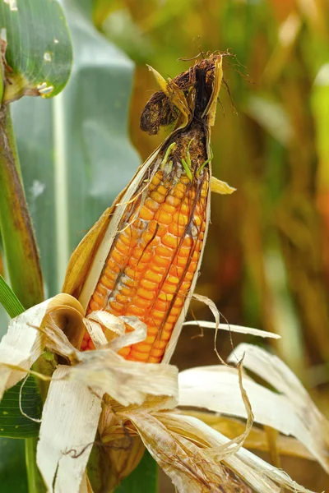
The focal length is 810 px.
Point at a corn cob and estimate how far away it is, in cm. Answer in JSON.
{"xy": [162, 218], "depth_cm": 42.3}
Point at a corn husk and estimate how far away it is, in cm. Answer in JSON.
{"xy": [112, 218], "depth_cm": 44.1}
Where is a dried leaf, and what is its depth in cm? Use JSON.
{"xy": [67, 433], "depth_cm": 38.8}
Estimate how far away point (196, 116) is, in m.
0.428
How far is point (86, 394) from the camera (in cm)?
39.8
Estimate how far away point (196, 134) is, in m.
0.426
